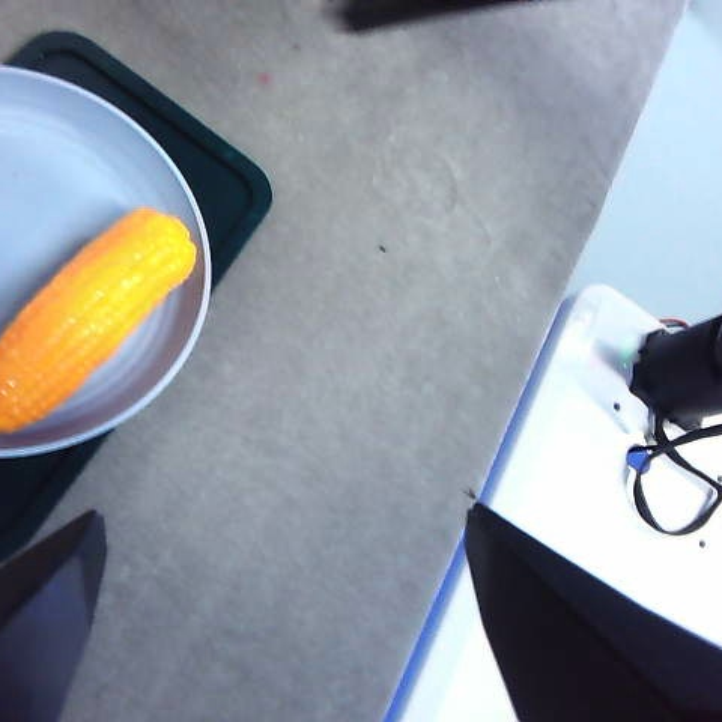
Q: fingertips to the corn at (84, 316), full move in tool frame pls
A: 9.5 centimetres left, 2.1 centimetres down, 20.0 centimetres forward
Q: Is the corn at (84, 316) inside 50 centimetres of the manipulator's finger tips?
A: yes
